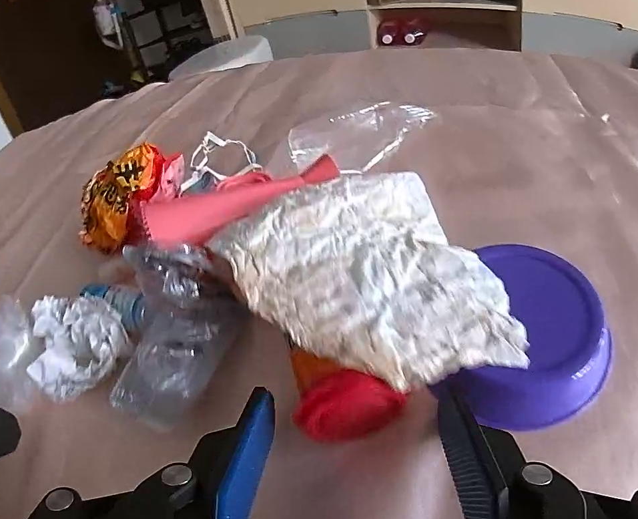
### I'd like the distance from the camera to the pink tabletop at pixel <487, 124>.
In this image, the depth of the pink tabletop at pixel <487, 124> is roughly 9.2 inches.

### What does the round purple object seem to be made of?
Plastic

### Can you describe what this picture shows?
A pile of crumpled foil, clear plastic, wrappers and other odds and ends sits beside a round purple object on a covered table, with black gripper jaws at the bottom edge.

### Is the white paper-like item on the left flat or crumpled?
Crumpled

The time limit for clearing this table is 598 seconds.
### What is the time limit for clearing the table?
The time limit is 598 seconds.

